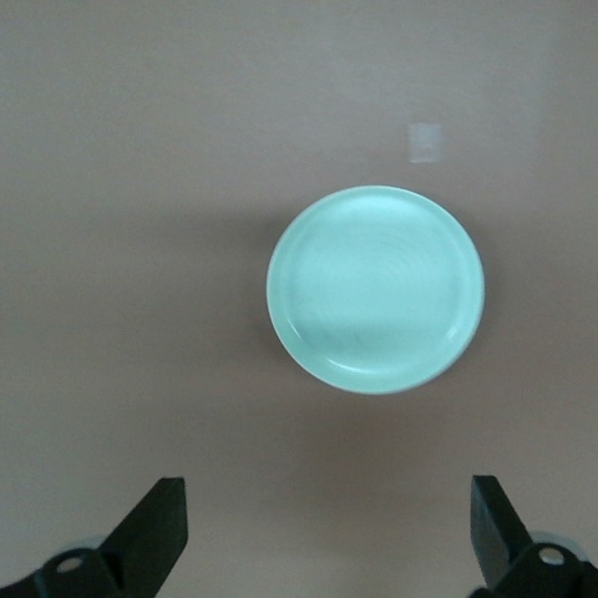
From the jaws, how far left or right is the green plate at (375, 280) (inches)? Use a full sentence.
I need to move sideways to line up with the green plate at (375, 280), and the move is 1.0 in to the right.

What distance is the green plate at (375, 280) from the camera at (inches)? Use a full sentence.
Seen from the camera, the green plate at (375, 280) lies at a depth of 17.0 in.

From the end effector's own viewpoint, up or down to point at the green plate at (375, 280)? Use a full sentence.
In image space, the end effector points at the green plate at (375, 280) after moving up.

